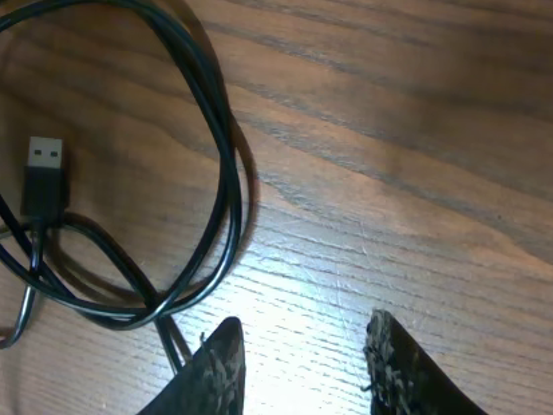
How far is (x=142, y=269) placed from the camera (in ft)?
0.62

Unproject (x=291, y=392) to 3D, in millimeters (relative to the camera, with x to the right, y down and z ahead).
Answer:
(6, 76, 179)

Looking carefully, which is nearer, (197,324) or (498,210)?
(498,210)

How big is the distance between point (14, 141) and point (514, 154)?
0.20 meters

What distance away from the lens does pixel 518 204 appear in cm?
14.6

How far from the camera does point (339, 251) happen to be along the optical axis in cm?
16.5

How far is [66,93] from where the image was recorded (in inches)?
7.30

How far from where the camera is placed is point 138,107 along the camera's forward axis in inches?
7.00

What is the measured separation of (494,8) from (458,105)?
0.03 metres

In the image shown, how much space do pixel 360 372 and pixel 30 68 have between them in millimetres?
187

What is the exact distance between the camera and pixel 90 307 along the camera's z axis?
0.19m

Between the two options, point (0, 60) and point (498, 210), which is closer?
point (498, 210)

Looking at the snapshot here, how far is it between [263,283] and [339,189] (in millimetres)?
49

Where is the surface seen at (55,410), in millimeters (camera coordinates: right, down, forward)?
(-105, 97, 211)

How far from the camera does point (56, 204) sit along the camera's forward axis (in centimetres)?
18.6

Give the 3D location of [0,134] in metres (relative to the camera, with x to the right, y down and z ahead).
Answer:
(-0.122, -0.032, 0.197)

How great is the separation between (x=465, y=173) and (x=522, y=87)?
0.111 feet

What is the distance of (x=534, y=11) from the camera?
0.14 meters

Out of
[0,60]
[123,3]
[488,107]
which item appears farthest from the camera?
[0,60]

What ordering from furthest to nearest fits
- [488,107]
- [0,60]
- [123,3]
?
[0,60] > [123,3] > [488,107]

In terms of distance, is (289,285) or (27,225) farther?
(27,225)

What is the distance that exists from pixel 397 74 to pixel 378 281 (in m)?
0.08

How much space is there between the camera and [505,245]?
149 mm
